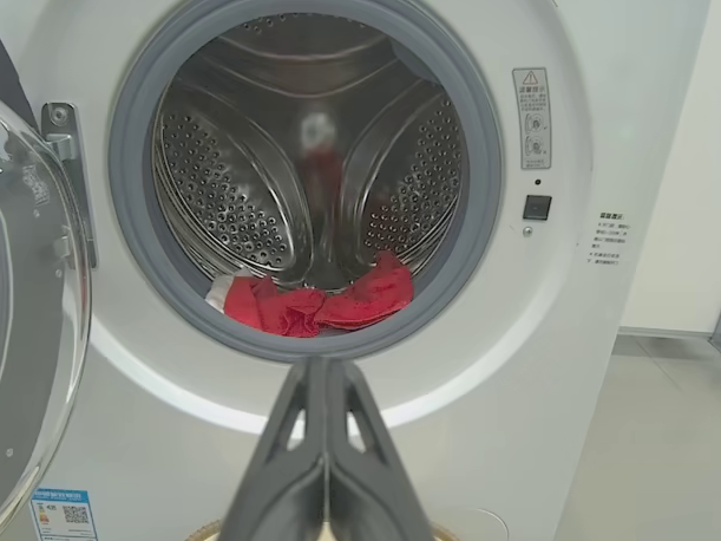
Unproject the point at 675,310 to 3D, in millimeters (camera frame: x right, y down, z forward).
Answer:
(664, 86, 1240)

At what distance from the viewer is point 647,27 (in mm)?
446

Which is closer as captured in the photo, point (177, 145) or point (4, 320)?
point (4, 320)

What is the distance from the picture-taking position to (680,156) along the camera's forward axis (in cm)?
110.1

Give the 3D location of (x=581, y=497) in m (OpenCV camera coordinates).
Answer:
(0.329, 0.341, 0.849)

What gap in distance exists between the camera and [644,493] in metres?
0.879

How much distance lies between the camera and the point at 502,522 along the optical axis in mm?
624

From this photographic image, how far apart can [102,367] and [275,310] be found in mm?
173

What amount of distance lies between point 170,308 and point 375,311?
194 millimetres

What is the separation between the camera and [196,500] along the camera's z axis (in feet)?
1.926

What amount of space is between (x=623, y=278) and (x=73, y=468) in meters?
0.564

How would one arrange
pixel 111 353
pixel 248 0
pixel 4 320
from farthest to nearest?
1. pixel 111 353
2. pixel 248 0
3. pixel 4 320

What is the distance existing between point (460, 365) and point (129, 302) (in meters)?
0.318

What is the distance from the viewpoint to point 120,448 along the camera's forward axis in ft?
1.833

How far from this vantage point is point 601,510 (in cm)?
83.0

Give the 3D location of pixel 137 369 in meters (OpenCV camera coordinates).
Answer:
(-0.215, 0.096, 0.541)

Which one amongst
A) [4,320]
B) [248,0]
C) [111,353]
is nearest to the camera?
[4,320]

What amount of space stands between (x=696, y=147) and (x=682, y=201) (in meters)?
0.103

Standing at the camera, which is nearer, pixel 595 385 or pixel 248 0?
pixel 248 0

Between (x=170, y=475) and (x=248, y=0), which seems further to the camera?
(x=170, y=475)

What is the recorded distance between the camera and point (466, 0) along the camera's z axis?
0.450 metres

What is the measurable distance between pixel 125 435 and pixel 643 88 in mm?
550

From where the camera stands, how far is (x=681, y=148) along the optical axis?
1096mm
